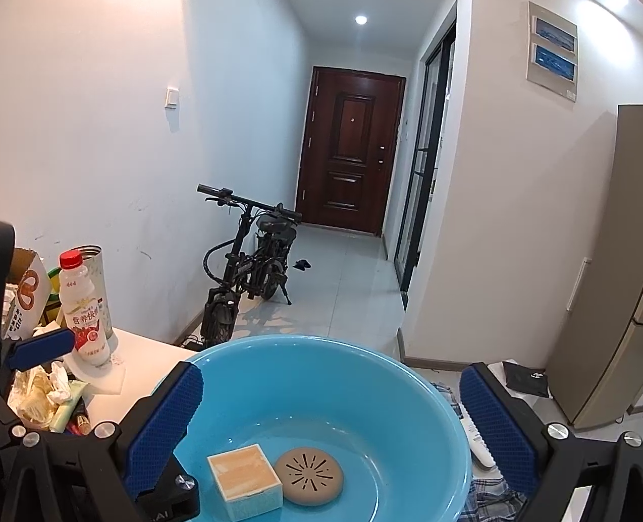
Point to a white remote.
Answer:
(476, 444)

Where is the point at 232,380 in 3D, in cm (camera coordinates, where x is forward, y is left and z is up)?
(33.4, 10.5, -13.8)

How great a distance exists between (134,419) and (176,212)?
148.0 cm

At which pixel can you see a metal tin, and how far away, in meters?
[97,267], 0.424 meters

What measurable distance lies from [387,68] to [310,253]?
2520 millimetres

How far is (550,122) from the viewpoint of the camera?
3.586 ft

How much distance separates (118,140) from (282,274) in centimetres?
125.7

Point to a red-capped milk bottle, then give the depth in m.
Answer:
(85,312), 0.366 m

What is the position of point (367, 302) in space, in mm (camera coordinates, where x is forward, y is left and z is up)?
(2361, -352, -318)

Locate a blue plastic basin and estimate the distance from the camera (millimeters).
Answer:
[403,388], 323 millimeters

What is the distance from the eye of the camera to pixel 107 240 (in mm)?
921

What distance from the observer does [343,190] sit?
3.910 meters

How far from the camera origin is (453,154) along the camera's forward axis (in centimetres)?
125.8

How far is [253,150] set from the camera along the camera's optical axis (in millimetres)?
2227

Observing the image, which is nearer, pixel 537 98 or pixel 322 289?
pixel 537 98

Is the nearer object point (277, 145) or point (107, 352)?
point (107, 352)

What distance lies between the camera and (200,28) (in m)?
1.083

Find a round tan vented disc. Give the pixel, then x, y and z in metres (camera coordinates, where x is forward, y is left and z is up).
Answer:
(309, 476), at (0.283, 0.015, -0.238)

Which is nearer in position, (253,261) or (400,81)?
(253,261)

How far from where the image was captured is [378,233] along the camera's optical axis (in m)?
4.047

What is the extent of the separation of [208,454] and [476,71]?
159.2 cm

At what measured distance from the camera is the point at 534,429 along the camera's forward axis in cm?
6.1
